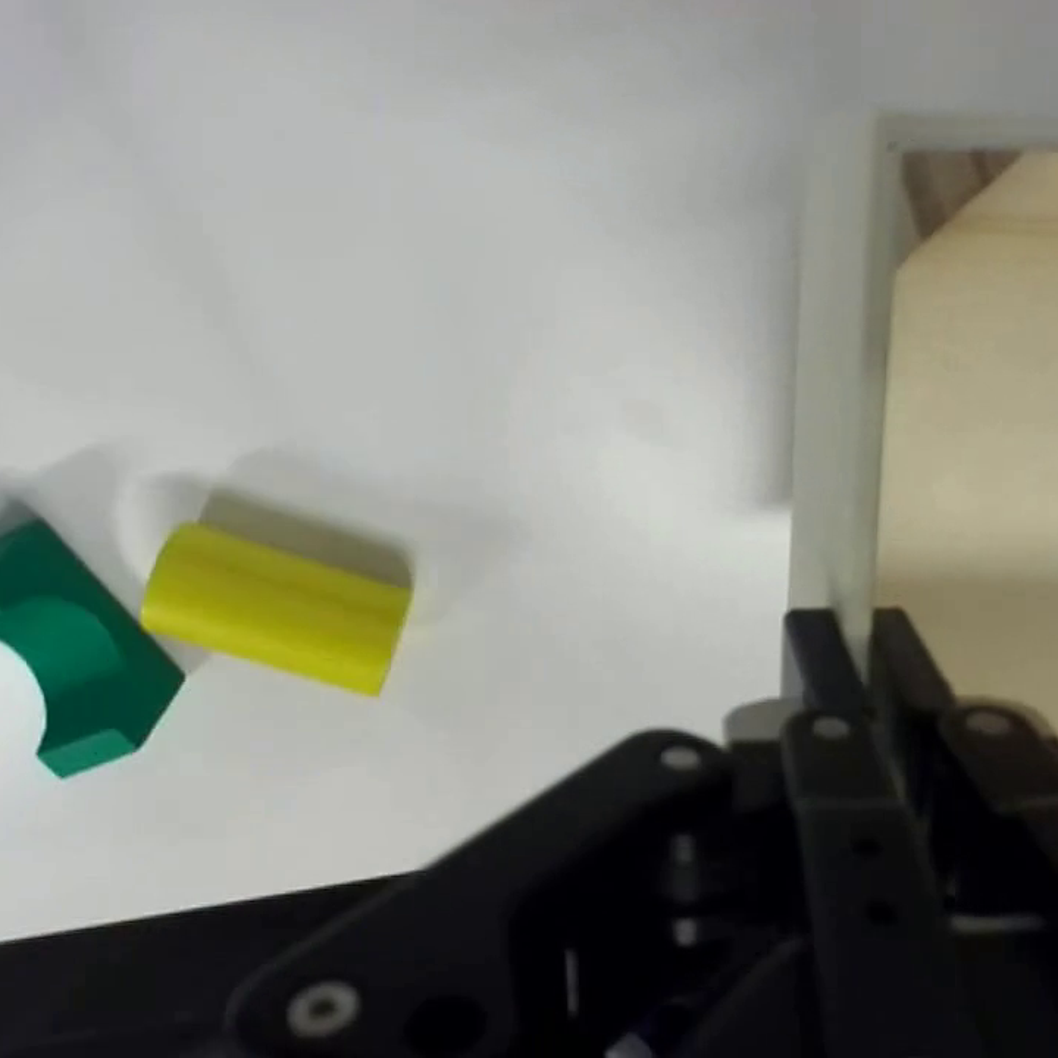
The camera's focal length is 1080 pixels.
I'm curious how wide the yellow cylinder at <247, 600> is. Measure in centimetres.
2.7 centimetres
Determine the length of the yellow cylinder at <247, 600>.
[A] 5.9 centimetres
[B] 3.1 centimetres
A
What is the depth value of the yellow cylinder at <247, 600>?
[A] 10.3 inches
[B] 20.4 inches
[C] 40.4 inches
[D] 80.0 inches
A
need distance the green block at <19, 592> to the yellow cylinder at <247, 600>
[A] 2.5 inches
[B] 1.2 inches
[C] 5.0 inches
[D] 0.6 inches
A
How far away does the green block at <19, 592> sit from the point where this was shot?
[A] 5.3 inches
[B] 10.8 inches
B
